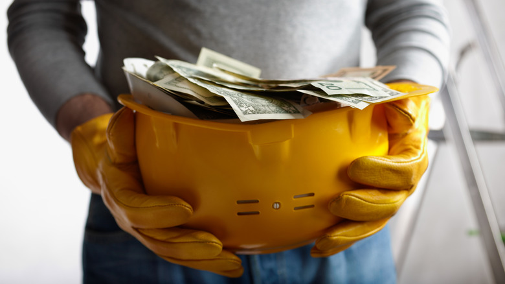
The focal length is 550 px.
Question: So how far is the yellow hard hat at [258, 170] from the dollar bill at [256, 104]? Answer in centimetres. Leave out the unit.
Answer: 6.0

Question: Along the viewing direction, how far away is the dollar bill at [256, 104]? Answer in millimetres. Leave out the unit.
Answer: 443

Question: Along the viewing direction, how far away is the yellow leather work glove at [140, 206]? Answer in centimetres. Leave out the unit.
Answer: 50.1

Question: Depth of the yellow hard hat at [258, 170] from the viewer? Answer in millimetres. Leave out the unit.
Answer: 468

